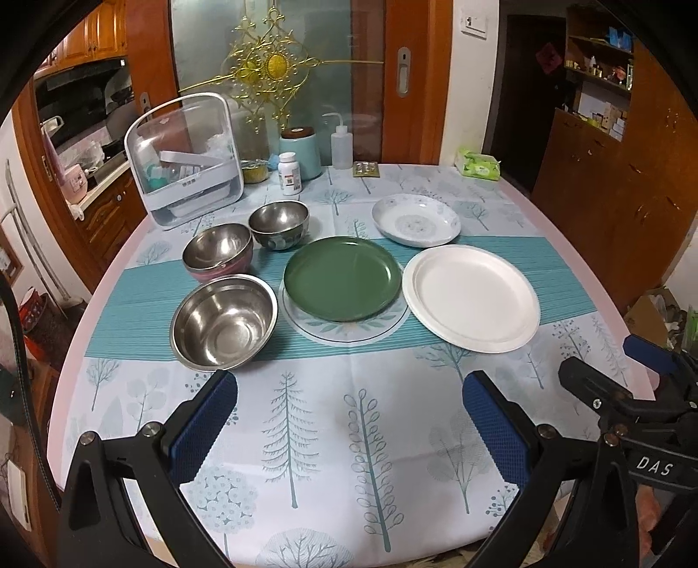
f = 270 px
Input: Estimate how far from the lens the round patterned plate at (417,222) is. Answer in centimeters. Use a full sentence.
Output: The round patterned plate at (417,222) appears at a camera distance of 51.7 centimeters.
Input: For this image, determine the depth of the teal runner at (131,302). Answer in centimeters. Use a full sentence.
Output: The depth of the teal runner at (131,302) is 39.1 centimeters.
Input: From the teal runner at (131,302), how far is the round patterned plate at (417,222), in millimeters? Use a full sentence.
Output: Taking depth into account, the teal runner at (131,302) and the round patterned plate at (417,222) are 590 millimeters apart.
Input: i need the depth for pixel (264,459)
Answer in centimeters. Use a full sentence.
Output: The estimated depth of pixel (264,459) from the camera is 24.2 centimeters.
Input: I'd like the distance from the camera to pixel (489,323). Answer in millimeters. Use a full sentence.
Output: The estimated depth of pixel (489,323) from the camera is 353 millimeters.
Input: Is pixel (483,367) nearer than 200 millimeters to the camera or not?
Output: nope
